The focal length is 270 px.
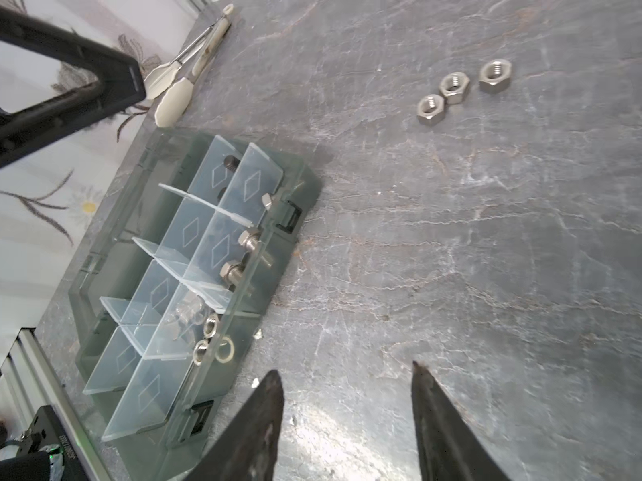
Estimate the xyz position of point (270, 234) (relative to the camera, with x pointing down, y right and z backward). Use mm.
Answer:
(-5, -44, -252)

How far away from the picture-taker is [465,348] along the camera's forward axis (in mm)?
187

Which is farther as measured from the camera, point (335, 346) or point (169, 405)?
point (169, 405)

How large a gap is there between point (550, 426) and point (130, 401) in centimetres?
33.4

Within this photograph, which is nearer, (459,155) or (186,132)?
(459,155)

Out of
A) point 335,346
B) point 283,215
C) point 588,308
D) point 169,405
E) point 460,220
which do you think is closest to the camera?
point 588,308

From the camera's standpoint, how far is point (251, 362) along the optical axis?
0.279m

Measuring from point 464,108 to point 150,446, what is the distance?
41.1cm

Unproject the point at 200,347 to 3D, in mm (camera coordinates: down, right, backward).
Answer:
(105, -125, -304)

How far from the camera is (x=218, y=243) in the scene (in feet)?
0.947

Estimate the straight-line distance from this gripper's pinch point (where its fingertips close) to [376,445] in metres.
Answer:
0.145

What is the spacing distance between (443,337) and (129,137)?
0.705 meters

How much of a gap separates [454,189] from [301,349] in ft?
0.622

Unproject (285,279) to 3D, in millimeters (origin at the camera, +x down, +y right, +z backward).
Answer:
(37, -34, -285)

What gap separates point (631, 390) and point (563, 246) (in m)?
0.082

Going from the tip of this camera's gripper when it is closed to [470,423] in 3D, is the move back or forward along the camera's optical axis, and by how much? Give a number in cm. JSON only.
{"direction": "forward", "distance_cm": 7.9}

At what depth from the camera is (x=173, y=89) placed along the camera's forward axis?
0.487m

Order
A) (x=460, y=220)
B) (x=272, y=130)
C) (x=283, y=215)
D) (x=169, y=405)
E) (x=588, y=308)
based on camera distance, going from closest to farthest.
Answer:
(x=588, y=308), (x=460, y=220), (x=283, y=215), (x=169, y=405), (x=272, y=130)

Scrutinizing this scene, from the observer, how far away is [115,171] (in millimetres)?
614

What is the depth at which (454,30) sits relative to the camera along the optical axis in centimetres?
26.3

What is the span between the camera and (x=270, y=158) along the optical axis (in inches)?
11.81

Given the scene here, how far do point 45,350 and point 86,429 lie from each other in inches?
8.20

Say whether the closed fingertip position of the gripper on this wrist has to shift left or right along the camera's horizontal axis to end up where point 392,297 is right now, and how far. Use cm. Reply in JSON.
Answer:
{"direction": "right", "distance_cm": 5.3}

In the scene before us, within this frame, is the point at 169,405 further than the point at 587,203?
Yes

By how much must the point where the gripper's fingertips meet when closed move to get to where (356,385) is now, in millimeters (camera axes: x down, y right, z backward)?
(62, 22, -124)

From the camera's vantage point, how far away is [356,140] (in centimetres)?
28.9

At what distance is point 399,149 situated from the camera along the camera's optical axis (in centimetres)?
25.8
